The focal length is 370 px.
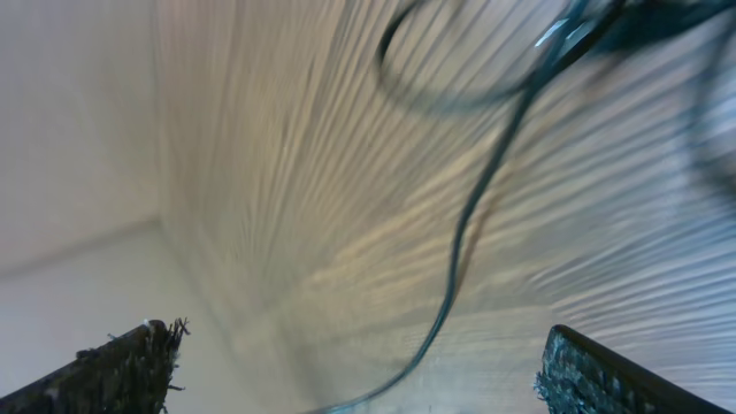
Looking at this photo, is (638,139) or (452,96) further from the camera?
(452,96)

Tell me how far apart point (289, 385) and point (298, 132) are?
569 millimetres

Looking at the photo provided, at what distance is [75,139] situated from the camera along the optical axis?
58.2 centimetres

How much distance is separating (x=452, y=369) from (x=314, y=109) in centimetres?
22.7

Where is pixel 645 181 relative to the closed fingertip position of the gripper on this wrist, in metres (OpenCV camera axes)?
(0.109, -0.044, 0.048)

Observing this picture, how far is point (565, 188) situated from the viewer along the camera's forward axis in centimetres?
16.8

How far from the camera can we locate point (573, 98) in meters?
0.150

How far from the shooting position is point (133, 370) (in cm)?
7.9

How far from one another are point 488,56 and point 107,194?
0.854 meters

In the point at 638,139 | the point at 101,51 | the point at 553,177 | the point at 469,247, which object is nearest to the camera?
the point at 638,139

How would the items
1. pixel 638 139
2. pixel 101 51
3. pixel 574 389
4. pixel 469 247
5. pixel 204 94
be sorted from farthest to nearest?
pixel 101 51, pixel 204 94, pixel 469 247, pixel 638 139, pixel 574 389

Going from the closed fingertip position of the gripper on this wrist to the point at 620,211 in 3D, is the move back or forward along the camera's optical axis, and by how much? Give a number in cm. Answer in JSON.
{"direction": "forward", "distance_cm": 5.9}

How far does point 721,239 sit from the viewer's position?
134 millimetres

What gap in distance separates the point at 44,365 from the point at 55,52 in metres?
0.736

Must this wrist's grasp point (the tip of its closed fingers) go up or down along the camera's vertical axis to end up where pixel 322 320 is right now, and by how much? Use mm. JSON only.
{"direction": "down", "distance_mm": 102}

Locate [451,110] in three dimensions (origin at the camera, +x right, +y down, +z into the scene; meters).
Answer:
(0.045, -0.049, 0.195)

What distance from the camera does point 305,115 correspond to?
296 mm

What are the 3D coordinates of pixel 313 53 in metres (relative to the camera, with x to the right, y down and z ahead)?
(-0.036, -0.105, 0.258)

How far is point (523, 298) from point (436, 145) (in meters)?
0.100

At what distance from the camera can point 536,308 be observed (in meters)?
0.206

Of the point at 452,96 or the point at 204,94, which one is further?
the point at 204,94

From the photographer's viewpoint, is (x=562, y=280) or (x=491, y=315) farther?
(x=491, y=315)

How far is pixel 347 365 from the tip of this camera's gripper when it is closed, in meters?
0.382

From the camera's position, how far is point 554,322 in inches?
7.90

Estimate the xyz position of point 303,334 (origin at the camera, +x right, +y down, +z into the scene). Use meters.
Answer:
(-0.086, 0.180, 0.519)

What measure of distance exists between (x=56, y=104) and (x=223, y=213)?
26.2 centimetres

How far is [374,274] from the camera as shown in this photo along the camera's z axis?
0.315 m
